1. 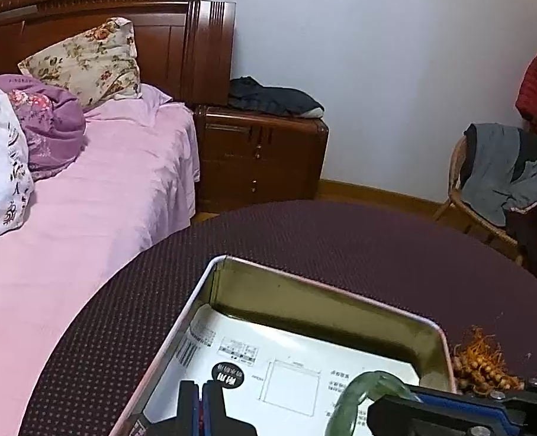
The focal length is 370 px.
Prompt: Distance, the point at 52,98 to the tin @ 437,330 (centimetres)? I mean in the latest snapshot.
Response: Roughly 96.4 cm in a straight line.

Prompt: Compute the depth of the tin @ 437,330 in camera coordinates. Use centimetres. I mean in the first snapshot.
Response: Estimated at 19.7 cm.

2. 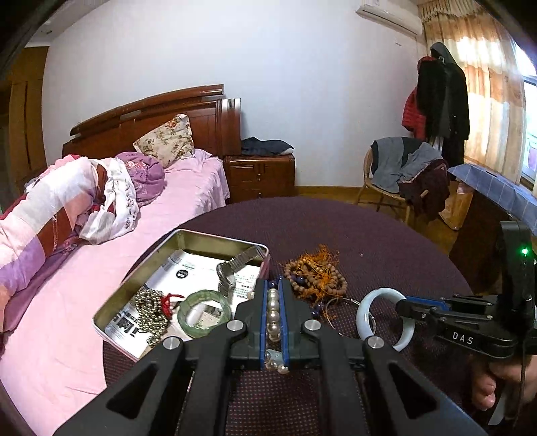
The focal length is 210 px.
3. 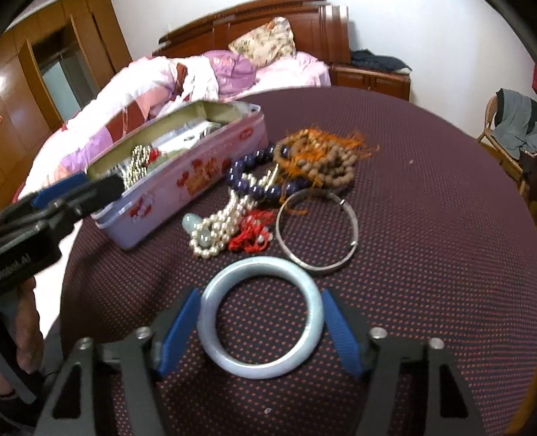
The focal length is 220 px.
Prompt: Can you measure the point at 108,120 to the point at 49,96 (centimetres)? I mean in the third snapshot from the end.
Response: Approximately 34.3 cm.

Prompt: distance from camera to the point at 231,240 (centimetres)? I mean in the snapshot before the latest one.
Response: Approximately 28.4 cm.

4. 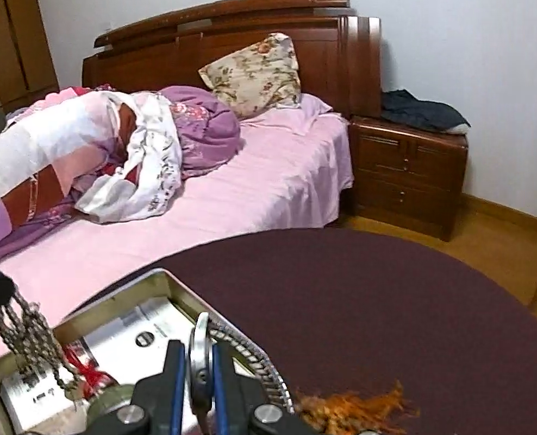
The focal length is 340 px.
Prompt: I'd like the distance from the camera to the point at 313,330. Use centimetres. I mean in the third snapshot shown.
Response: Around 10.1 cm.

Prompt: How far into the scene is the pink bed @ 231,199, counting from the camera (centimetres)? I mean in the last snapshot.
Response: The camera is 84.0 cm from the pink bed @ 231,199.

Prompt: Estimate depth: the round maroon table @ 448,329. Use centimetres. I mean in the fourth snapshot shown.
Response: Depth: 27.9 cm.

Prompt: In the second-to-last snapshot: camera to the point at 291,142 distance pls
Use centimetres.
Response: It's roughly 20.8 cm from the lens.

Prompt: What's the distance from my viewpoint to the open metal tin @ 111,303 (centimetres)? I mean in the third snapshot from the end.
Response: Roughly 17.0 cm.

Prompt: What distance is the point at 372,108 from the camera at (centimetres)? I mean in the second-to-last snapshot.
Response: Depth: 28.1 cm.

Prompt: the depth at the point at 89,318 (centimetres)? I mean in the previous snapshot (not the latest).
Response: It's about 12.5 cm away.

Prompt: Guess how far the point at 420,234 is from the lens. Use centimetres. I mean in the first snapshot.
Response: Roughly 40.9 cm from the viewpoint.

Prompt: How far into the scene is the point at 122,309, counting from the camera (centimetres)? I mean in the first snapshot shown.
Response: I'd estimate 21.8 cm.

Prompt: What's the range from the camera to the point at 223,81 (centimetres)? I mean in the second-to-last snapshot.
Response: About 84.0 cm from the camera.

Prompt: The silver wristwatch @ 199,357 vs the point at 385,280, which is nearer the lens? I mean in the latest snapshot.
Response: The silver wristwatch @ 199,357 is closest.

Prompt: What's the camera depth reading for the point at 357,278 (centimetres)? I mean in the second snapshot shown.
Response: About 28.2 cm from the camera.

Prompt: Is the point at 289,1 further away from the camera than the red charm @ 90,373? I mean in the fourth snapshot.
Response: Yes.

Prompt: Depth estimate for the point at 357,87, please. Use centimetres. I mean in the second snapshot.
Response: Around 150.3 cm.

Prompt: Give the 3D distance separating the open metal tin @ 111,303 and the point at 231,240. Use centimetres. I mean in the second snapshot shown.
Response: Around 18.2 cm.

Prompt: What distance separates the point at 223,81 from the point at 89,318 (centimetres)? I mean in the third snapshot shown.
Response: I get 101.2 cm.

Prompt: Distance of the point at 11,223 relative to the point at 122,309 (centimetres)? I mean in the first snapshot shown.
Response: That's roughly 46.3 cm.

